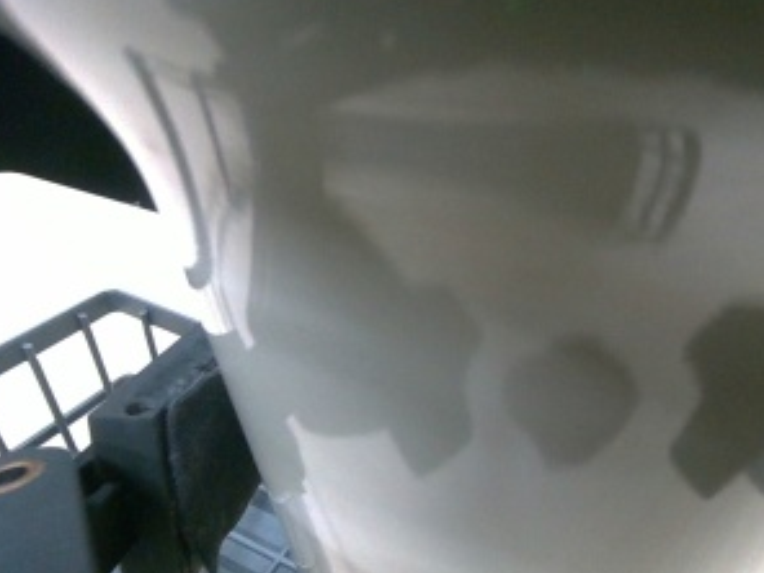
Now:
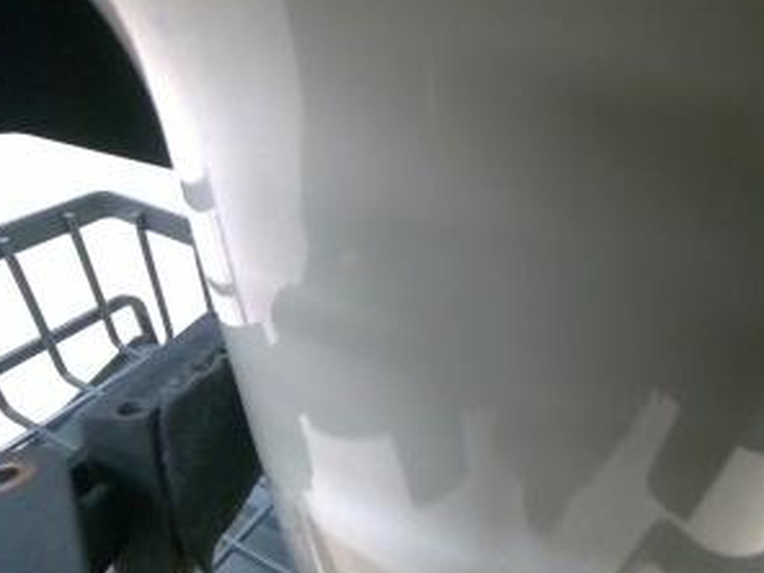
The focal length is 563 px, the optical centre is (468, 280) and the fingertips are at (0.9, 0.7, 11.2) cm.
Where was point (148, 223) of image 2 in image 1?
[153, 320]
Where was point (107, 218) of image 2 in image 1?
[115, 312]
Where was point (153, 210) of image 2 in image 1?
[160, 310]
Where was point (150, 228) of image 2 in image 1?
[156, 324]
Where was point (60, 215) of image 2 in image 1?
[74, 316]
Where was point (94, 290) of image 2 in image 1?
[101, 374]
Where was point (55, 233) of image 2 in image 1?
[70, 332]
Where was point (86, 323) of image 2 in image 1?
[94, 404]
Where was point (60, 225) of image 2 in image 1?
[74, 325]
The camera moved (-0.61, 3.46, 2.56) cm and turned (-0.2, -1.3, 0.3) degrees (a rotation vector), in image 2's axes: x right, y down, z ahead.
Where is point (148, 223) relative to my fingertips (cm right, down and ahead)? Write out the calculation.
Match in image 1: (153, 320)
Lens distortion: small
Without the rotation = (153, 320) rotated by (0.2, 1.3, -0.3) degrees = (170, 319)
Shift in y = 319 - 223 = 96 px
Pixels from centre = 319 - 280 = 39 px
Depth = (focal length * move down - pixels from centre * move ahead) / shift = (563 * 3.46 - 39 * 2.56) / 96 = (1947.98 - 99.84) / 96 = 1848.14 / 96 = 19.3 cm
Right of the camera = (x - centre x) * depth / focal length = (148 - 468) * 19.3 / 563 = -11.0 cm
Down from the camera = (y - centre y) * depth / focal length = (223 - 280) * 19.3 / 563 = -2.0 cm
Offset = (right, down, depth) - fingertips = (-11.0, -2.0, 19.3) - (0.9, 0.7, 11.2) = (-11.9, -2.7, 8.1) cm
Between the fingers? no
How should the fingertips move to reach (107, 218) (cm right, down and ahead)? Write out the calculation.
Match in image 1: (115, 312)
Lens distortion: small
Without the rotation = (115, 312) rotated by (0.2, 1.3, -0.3) degrees = (133, 311)
Shift in y = 311 - 218 = 93 px
Pixels from centre = 311 - 280 = 31 px
Depth = (focal length * move down - pixels from centre * move ahead) / shift = (563 * 3.46 - 31 * 2.56) / 93 = (1947.98 - 79.36) / 93 = 1868.62 / 93 = 20.1 cm
Right of the camera = (x - centre x) * depth / focal length = (107 - 468) * 20.1 / 563 = -12.9 cm
Down from the camera = (y - centre y) * depth / focal length = (218 - 280) * 20.1 / 563 = -2.2 cm
Offset = (right, down, depth) - fingertips = (-12.9, -2.2, 20.1) - (0.9, 0.7, 11.2) = (-13.8, -2.9, 8.9) cm
Between the fingers? no
